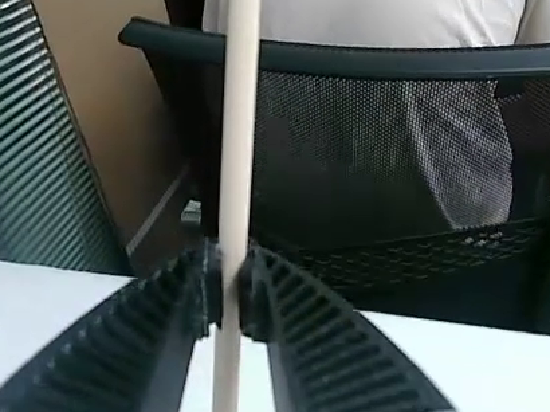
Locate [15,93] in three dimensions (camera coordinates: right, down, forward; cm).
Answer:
(-49.9, -21.6, 114.1)

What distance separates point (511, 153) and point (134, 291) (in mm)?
565

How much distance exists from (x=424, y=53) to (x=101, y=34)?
3.026 ft

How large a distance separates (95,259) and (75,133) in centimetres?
30.9

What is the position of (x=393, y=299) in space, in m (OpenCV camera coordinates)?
(0.152, 0.120, 0.792)

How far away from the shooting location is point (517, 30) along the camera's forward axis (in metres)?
0.729

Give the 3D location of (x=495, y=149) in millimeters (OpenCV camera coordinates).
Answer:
(219, -56, 606)

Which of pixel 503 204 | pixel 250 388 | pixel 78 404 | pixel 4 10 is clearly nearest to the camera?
pixel 78 404

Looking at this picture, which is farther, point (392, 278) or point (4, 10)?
point (4, 10)

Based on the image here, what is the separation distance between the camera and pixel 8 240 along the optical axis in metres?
1.160

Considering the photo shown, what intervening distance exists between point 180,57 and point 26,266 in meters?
0.236

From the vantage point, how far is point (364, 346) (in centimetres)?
10.1

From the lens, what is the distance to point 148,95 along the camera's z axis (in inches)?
54.68

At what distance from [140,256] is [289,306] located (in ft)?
4.289

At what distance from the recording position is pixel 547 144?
0.585 metres

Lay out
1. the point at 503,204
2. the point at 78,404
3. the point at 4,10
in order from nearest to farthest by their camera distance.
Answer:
the point at 78,404 < the point at 503,204 < the point at 4,10

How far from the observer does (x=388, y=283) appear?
0.777 metres

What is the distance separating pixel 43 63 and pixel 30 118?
0.118m

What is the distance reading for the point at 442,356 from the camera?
439 mm

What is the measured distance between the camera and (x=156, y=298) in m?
0.112

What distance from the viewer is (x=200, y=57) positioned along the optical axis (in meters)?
0.516

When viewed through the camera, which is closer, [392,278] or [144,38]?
[144,38]

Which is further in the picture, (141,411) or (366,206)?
(366,206)
